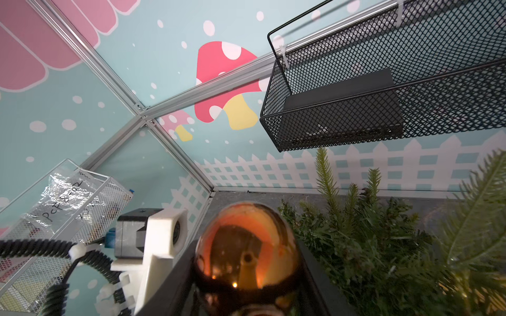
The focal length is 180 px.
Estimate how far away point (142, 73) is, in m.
0.540
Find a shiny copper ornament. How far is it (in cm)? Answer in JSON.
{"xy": [236, 263], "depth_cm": 6.5}
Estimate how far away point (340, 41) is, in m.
0.298
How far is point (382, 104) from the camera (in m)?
0.196
